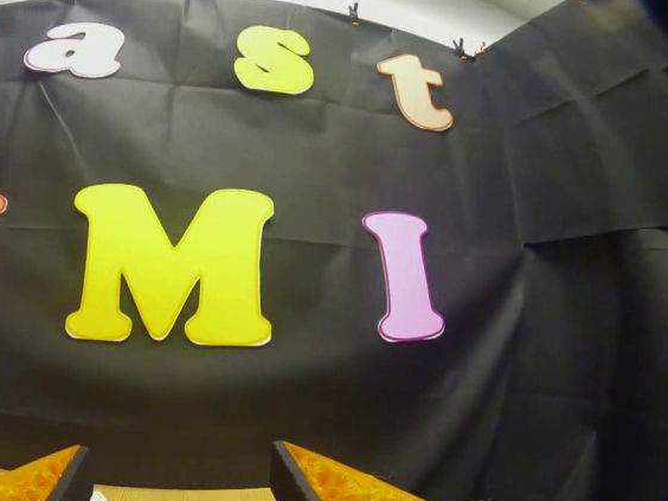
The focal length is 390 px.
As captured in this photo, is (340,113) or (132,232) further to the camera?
(340,113)

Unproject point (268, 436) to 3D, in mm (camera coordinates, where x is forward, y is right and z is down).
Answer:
(619, -95, 384)

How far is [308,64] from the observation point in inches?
33.29

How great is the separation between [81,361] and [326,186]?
59.9 centimetres

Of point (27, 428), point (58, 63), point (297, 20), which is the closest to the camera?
point (27, 428)

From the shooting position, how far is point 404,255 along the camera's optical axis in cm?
81.3

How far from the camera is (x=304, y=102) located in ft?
2.65

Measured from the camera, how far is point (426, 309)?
0.81 meters

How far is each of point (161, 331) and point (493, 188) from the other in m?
0.93

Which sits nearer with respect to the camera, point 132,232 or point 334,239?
point 132,232

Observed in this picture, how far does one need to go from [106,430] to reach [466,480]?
37.28 inches

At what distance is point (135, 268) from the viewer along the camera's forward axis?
1.889 ft

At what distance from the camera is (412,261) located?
82.0cm

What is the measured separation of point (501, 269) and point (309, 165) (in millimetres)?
578

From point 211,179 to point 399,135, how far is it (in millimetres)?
489

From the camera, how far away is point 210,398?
58.1 centimetres

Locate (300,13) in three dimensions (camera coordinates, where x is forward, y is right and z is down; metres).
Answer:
(0.881, -0.011, -0.743)

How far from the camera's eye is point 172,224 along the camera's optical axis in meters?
0.62

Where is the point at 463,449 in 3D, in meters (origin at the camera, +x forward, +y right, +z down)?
(0.843, 0.399, 0.548)

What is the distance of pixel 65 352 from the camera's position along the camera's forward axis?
495 millimetres

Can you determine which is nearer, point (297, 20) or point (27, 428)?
point (27, 428)

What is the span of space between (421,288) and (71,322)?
0.69 m

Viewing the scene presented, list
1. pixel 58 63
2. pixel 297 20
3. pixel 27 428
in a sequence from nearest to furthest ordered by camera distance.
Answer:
pixel 27 428, pixel 58 63, pixel 297 20
